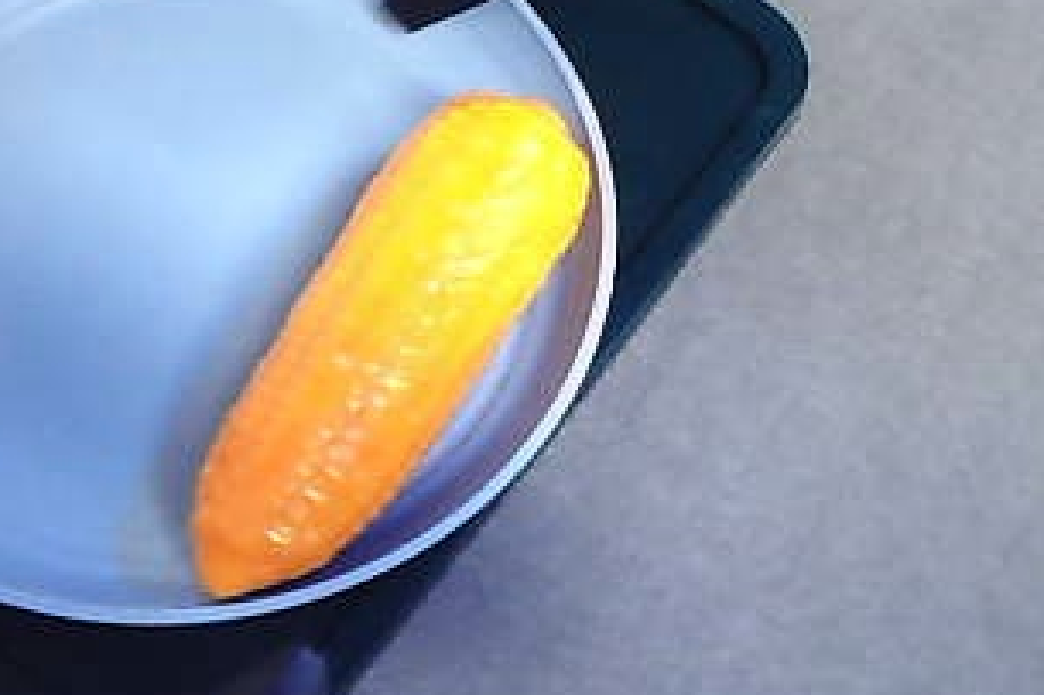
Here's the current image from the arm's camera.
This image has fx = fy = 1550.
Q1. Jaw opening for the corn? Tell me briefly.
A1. The corn: about 0.043 meters.

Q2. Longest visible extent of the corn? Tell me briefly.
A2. Best guess, 0.134 meters.

